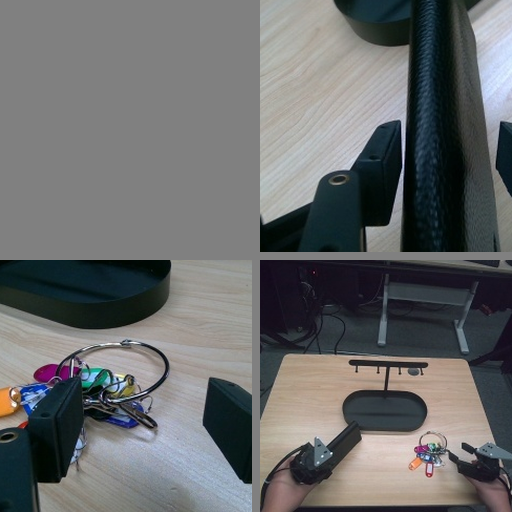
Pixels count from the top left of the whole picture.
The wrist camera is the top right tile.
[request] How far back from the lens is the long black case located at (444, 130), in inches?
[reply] 3.2in.
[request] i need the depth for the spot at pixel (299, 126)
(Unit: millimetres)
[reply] 241mm.
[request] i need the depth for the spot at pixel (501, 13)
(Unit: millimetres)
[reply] 203mm.
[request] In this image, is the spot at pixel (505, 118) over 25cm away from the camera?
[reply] No.
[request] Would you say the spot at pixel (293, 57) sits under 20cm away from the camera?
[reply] No.
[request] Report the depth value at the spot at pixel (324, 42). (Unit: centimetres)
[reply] 27.9cm.
